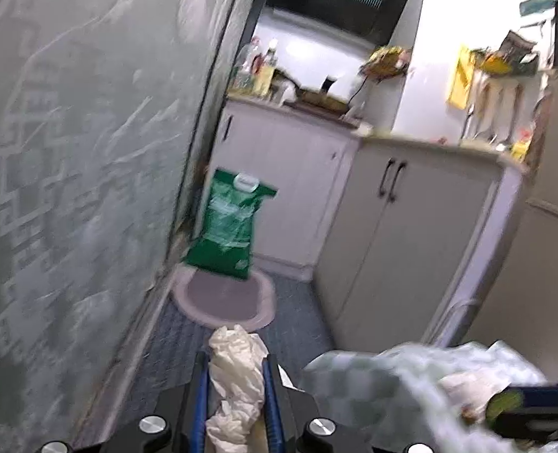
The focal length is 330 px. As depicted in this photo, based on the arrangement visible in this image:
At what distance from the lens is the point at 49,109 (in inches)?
7.25

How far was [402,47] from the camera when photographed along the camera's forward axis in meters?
1.413

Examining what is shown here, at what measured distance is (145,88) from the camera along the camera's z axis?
0.379 m

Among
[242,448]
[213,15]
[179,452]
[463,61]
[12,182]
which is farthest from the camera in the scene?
[463,61]

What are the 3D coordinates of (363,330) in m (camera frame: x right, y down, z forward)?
(0.257, 0.296, 0.915)

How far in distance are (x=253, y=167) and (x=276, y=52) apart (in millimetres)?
815

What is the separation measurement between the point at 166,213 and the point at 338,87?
139.0 centimetres

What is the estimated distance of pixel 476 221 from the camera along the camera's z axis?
1.896 feet

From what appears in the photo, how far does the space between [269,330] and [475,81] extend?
1501 mm

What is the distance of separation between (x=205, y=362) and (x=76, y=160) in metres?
0.240

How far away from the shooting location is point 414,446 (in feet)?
0.210

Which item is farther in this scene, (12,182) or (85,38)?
(85,38)

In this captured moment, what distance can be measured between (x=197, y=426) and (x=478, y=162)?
0.735 metres

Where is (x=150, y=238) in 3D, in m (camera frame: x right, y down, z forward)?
(-0.274, 0.021, 0.666)

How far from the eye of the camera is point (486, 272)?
595 mm

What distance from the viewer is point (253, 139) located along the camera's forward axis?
133.8 cm

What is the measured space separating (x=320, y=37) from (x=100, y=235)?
178.8 centimetres

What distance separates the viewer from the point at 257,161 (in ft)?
4.476

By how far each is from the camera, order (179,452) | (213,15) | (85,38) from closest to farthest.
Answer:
(179,452) → (85,38) → (213,15)

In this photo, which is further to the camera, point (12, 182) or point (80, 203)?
point (80, 203)

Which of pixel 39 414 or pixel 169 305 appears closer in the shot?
pixel 39 414

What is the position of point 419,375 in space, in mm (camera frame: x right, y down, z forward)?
(126, 123, 245)

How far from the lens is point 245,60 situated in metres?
1.268
